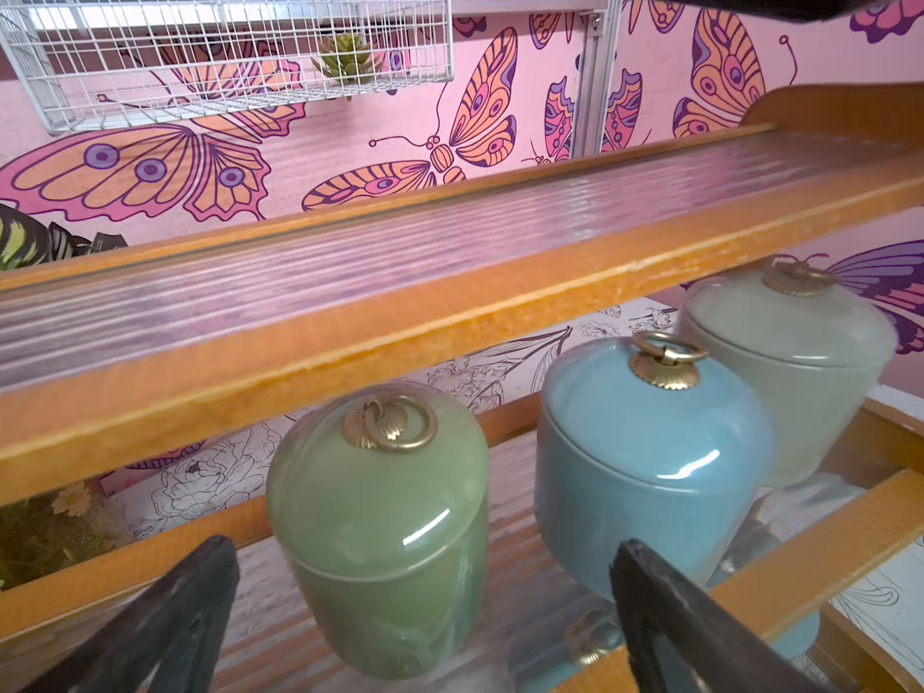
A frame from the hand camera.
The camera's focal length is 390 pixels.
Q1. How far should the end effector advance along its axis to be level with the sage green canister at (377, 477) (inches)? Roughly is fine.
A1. ~1 in

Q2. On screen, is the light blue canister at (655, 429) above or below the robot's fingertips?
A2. above

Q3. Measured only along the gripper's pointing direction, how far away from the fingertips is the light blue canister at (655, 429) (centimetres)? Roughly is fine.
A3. ~4 cm

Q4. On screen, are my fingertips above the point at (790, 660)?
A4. yes

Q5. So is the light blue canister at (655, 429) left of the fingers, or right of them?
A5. right

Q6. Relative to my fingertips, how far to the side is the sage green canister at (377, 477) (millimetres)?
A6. 15 mm left

